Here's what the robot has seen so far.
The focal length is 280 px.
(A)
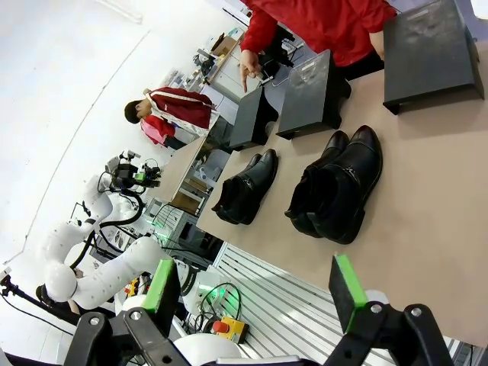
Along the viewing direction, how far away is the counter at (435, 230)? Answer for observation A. about 35.4 cm
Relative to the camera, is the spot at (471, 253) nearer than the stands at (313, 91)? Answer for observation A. yes
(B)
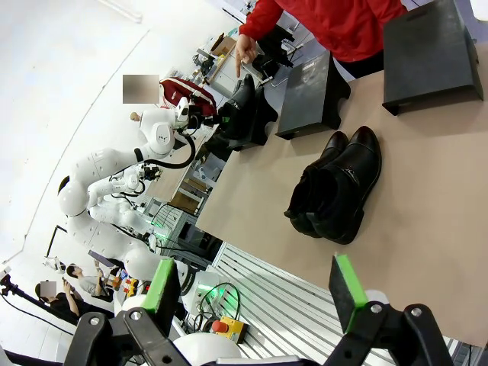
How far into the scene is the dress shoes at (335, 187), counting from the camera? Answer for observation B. about 48.4 cm
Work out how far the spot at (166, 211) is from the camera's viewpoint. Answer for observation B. about 245.5 cm
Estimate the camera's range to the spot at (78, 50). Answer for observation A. about 384.6 cm
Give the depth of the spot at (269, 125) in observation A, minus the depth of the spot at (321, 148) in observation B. 36.9 cm
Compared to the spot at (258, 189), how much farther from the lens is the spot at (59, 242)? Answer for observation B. about 268.3 cm
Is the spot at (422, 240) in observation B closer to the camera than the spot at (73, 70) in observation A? yes
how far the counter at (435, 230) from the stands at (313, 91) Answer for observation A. about 52.8 cm
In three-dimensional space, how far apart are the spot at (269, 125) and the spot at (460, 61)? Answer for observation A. about 80.9 cm
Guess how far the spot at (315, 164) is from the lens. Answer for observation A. about 58.1 cm
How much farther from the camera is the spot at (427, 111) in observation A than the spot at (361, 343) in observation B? 38.7 cm
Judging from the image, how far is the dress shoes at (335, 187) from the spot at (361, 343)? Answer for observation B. about 43.0 cm
